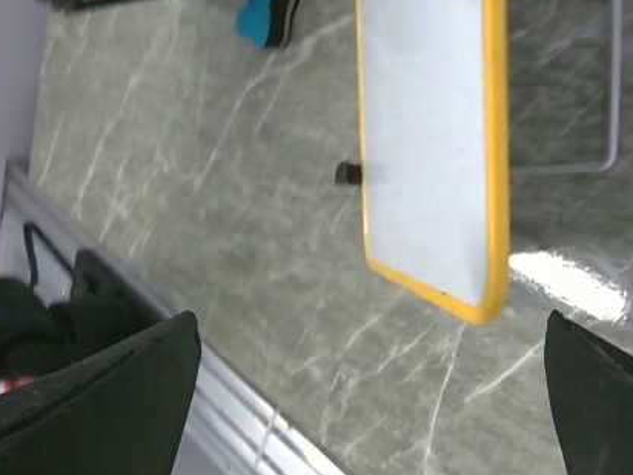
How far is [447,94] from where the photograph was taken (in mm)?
201

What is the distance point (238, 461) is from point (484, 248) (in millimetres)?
406

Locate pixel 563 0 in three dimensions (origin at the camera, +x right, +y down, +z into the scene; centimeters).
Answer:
(12.8, -12.3, 30.2)

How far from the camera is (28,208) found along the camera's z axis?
756 mm

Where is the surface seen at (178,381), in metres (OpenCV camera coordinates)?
(-0.031, 0.033, 0.140)

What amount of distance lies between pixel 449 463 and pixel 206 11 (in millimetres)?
390

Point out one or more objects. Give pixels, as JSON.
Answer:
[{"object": "thin metal wire", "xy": [615, 74]}]

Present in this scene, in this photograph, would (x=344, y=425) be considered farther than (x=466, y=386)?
Yes

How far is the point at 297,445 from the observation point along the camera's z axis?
1.528ft

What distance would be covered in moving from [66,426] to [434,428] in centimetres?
31.6

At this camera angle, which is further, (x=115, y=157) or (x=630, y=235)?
(x=115, y=157)

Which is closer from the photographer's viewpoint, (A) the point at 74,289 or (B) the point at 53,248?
(A) the point at 74,289

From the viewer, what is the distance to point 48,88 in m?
0.704

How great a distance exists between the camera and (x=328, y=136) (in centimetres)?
42.1

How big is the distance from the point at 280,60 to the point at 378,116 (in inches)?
6.07

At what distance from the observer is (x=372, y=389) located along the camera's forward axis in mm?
409

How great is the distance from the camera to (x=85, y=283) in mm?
647

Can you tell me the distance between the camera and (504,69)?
16.5cm
